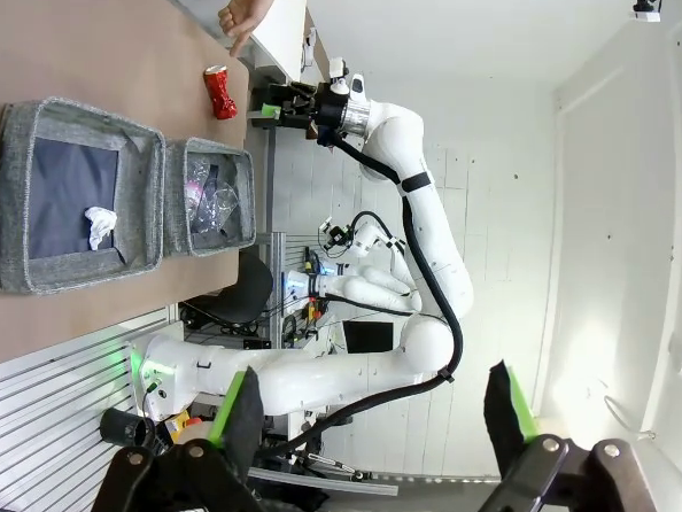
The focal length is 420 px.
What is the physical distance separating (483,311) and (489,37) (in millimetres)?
2299

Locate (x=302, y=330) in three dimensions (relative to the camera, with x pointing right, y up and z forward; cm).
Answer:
(-22.1, -42.3, 235.5)

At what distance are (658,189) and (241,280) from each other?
2.117m

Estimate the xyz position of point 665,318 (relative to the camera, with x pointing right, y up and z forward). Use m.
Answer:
(1.566, -0.291, 1.562)

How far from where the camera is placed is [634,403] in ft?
5.888

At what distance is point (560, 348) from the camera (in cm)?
312.4

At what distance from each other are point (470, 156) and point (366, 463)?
3144 millimetres

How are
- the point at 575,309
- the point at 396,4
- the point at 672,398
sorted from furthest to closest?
the point at 575,309
the point at 396,4
the point at 672,398

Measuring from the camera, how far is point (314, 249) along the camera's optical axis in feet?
8.477

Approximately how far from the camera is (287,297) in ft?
6.791

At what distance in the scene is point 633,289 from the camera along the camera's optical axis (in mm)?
1958

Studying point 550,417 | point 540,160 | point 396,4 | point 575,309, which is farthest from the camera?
point 540,160

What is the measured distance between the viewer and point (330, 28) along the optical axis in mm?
2724

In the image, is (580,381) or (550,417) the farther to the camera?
(550,417)

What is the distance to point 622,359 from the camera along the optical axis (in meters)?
2.003

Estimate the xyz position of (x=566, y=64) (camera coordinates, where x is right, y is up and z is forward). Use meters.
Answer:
(1.729, 1.494, 2.652)

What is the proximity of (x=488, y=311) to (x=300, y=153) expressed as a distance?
229.4 cm

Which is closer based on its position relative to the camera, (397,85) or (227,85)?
(227,85)

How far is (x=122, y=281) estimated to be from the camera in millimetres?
632

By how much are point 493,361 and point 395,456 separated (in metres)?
1.374

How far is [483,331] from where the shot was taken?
3.567m

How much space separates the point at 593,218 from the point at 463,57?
1.593 m

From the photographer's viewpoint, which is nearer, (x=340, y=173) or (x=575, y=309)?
(x=575, y=309)
